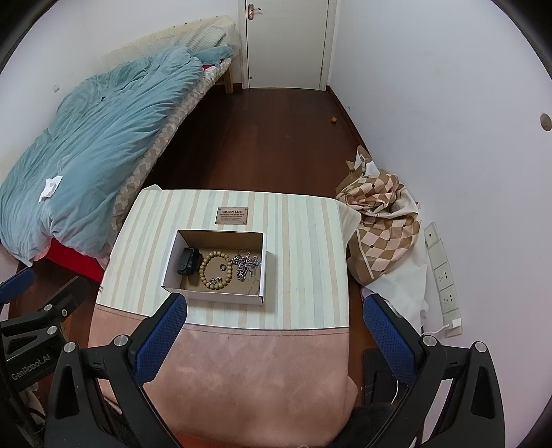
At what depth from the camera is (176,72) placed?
0.878m

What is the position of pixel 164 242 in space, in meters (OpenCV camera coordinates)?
(-0.259, 0.021, 0.454)

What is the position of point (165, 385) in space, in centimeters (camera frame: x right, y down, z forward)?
(-21.0, 29.1, 29.0)

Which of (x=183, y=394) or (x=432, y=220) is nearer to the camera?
(x=183, y=394)

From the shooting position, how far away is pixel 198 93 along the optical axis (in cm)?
100.8

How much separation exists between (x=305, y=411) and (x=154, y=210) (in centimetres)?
58.0

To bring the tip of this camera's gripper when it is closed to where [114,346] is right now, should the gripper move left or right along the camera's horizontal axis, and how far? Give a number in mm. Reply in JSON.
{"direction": "left", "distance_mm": 64}

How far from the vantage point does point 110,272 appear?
0.406 m

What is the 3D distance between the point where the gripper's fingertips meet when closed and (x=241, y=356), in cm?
28.4

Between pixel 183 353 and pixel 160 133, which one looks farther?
pixel 160 133

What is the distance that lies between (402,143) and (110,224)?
4.054ft

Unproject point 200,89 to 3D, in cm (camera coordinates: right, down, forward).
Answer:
(-45.6, -89.2, 102.7)

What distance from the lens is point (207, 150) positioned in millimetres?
1343

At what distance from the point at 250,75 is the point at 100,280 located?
91.01 inches

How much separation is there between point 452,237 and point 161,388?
929 millimetres

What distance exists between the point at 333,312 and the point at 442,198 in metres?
0.625

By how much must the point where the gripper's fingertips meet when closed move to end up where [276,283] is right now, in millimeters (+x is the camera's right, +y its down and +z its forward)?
(2, 62, 283)

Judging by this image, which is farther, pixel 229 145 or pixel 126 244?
pixel 229 145

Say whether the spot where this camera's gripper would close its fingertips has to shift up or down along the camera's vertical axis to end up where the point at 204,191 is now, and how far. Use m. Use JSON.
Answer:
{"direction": "up", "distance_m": 0.148}

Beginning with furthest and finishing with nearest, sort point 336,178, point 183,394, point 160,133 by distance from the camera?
point 336,178, point 160,133, point 183,394

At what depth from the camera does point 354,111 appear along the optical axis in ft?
4.566

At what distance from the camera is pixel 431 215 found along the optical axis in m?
0.673

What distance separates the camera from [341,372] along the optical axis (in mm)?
318

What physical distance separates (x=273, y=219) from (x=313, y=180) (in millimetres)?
794

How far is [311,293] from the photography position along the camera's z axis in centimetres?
40.2

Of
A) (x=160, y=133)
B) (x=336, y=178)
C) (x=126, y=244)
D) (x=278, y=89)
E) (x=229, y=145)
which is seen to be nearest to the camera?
(x=126, y=244)

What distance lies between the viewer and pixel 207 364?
1.062 ft
